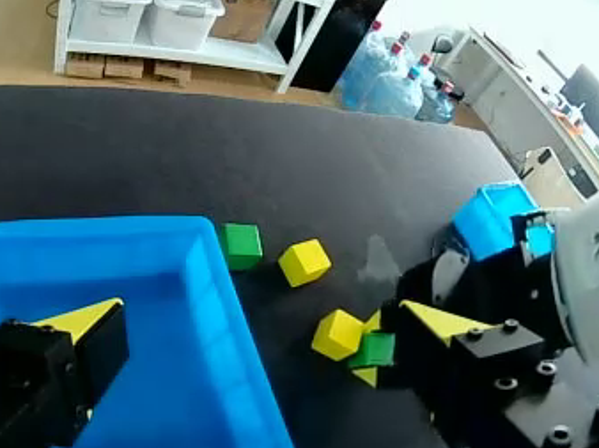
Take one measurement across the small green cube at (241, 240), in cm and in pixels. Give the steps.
Actual size ≈ 4.0 cm
Edge pixels: (241, 224), (241, 270)
Apparent size = 270 - 224 = 46 px
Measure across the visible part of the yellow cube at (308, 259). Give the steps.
Actual size ≈ 4.2 cm
Edge pixels: (284, 272), (325, 251)
Apparent size = sqrt((325 - 284)^2 + (272 - 251)^2) = 46 px
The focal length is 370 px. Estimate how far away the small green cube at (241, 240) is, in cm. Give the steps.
Depth = focal length * actual size / apparent size = 370 * 4.0 / 46 = 32.2 cm
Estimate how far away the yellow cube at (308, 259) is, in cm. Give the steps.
Depth = focal length * actual size / apparent size = 370 * 4.2 / 46 = 33.8 cm
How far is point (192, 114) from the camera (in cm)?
42.9
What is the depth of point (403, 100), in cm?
165.1
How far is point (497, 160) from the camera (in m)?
0.76
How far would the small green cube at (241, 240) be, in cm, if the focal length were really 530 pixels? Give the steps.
Depth = focal length * actual size / apparent size = 530 * 4.0 / 46 = 46.1 cm
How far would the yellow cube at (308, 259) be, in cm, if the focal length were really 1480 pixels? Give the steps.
Depth = focal length * actual size / apparent size = 1480 * 4.2 / 46 = 135.1 cm
